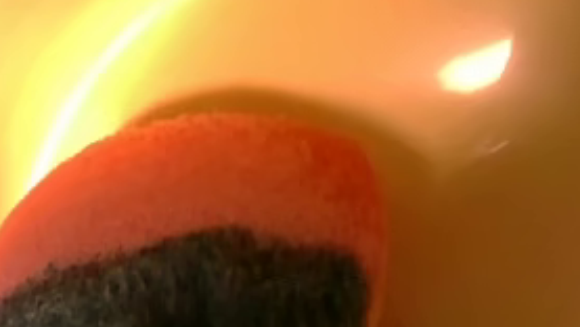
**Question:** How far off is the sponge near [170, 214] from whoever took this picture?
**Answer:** 77 millimetres

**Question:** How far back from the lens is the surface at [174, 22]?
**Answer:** 91 millimetres

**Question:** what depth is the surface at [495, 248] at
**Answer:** 86 millimetres

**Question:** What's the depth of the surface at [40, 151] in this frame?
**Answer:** 103 millimetres

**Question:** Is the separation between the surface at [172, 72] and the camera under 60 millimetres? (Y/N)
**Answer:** N

